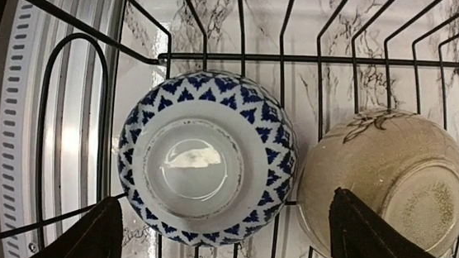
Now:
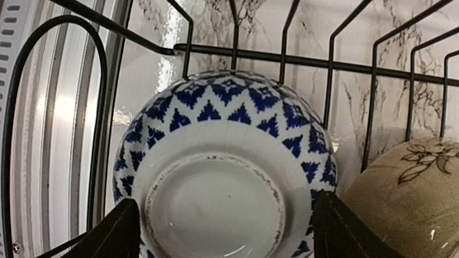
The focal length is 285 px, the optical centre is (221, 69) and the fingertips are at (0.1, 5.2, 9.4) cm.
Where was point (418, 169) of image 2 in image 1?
[360, 129]
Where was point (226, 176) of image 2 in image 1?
[198, 136]
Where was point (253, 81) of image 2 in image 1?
[219, 74]
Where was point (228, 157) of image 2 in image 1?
[198, 121]
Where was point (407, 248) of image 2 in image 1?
[354, 191]
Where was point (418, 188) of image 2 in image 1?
[359, 144]
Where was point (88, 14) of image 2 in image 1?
[88, 30]
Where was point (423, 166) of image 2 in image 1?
[364, 127]
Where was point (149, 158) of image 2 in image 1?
[143, 131]
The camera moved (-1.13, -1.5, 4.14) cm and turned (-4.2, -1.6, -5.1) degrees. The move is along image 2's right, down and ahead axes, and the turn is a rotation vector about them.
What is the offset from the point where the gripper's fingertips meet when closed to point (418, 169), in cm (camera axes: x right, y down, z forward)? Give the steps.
Same point in image 1: (360, 129)
Lens distortion: too large to triangulate
Depth by eye ≈ 10.2 cm
Right of the camera ≈ 8.9 cm
Down from the camera ≈ 4.5 cm
From the fingertips = (right, down, depth) - fingertips = (8.9, 4.5, 10.2) - (0.1, 5.2, 9.4) = (8.8, -0.7, 0.8) cm
Between the fingers? no
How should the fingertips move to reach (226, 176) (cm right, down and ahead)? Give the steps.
Same point in image 1: (198, 136)
Lens distortion: small
Without the rotation = (198, 136) rotated by (4.2, 1.6, 5.1) degrees = (201, 112)
Shift in y = 112 - 176 = -64 px
Pixels from centre = 112 - 69 = 43 px
Depth = (focal length · move down - pixels from centre · move ahead) / shift = (285 · (-1.5) - 43 · 4.14) / (-64) = (-427.5 - 178.02) / (-64) = -605.52 / (-64) = 9.5 cm
Right of the camera = (x - centre x) · depth / focal length = (226 - 221) · 9.5 / 285 = 0.2 cm
Down from the camera = (y - centre y) · depth / focal length = (176 - 69) · 9.5 / 285 = 3.6 cm
From the fingertips = (right, down, depth) - fingertips = (0.2, 3.6, 9.5) - (0.1, 5.2, 9.4) = (0.1, -1.6, 0.1) cm
Between the fingers? maybe
